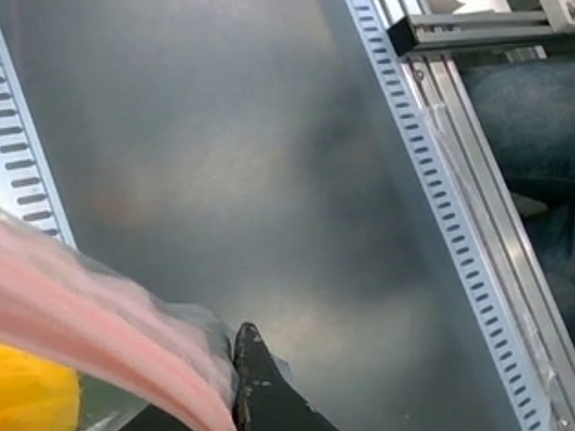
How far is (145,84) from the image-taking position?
1.661 ft

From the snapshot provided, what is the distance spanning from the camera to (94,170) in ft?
1.495

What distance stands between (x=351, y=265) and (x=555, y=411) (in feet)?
0.848

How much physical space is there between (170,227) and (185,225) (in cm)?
1.2

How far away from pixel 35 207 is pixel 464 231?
1.340 feet

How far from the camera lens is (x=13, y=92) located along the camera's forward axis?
17.14 inches

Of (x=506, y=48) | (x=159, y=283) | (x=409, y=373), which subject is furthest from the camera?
(x=506, y=48)

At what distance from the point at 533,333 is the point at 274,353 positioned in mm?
309

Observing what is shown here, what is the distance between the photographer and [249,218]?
0.525 meters

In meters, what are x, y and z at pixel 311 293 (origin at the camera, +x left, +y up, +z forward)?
(-0.016, -0.058, 0.538)

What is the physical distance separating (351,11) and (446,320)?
0.979 ft

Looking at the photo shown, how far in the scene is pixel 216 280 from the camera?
0.487 metres

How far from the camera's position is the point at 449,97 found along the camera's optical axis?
73.8 cm

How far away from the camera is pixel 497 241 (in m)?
0.704

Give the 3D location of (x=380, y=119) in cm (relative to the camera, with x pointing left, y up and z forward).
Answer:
(-8.2, 8.7, 65.8)

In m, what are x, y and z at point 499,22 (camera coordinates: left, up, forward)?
(-0.226, 0.208, 0.799)

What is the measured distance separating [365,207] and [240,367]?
19.52 inches

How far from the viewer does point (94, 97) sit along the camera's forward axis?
47.5 cm

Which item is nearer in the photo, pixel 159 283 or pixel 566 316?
pixel 159 283

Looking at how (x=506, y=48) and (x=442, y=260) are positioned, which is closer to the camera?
(x=442, y=260)

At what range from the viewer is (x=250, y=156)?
54.7 centimetres

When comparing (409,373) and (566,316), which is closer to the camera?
(409,373)

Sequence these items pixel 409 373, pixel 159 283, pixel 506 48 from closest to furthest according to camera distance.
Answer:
pixel 159 283, pixel 409 373, pixel 506 48
